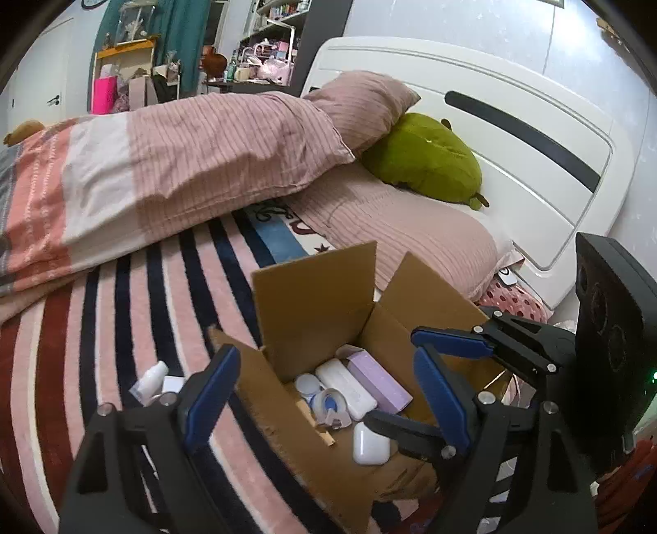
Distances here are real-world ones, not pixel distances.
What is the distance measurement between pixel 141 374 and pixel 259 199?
1.230 ft

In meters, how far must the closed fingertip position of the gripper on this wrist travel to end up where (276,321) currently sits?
0.08

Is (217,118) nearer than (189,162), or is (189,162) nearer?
(189,162)

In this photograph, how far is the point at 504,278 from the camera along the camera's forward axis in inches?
20.01

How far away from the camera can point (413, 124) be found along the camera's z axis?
1.774 ft

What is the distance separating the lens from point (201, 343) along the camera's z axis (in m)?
0.30

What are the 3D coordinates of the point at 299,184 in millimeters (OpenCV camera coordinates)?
(-55, -188, 479)

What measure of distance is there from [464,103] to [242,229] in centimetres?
72.8

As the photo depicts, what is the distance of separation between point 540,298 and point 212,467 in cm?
75.7

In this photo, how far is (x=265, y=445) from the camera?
0.22 m

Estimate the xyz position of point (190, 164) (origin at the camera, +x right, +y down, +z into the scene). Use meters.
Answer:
(-0.241, -0.199, 0.363)

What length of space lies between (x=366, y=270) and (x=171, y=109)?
54.7 centimetres

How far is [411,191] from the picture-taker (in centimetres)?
60.9

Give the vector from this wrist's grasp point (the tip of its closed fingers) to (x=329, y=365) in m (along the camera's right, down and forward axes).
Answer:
(0.003, 0.073, 0.165)

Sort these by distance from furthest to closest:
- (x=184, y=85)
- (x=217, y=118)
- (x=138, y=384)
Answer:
(x=184, y=85)
(x=217, y=118)
(x=138, y=384)

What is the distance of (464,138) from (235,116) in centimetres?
62.0

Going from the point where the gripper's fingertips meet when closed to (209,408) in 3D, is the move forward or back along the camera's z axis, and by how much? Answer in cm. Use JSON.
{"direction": "back", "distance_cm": 5.3}

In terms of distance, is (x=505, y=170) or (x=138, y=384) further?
(x=505, y=170)

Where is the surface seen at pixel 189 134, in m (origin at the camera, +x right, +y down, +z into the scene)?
(-0.264, -0.277, 0.374)

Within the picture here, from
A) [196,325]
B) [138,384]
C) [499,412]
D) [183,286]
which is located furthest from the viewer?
[183,286]

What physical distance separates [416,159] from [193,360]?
60.8 centimetres

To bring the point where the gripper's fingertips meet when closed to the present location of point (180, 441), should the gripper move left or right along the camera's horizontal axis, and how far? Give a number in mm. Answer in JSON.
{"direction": "left", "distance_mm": 45}

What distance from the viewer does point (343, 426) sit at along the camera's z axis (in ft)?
0.78

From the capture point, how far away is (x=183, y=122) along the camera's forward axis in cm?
37.7

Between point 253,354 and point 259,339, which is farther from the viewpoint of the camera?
point 259,339

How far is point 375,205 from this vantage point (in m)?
0.52

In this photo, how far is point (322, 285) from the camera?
218mm
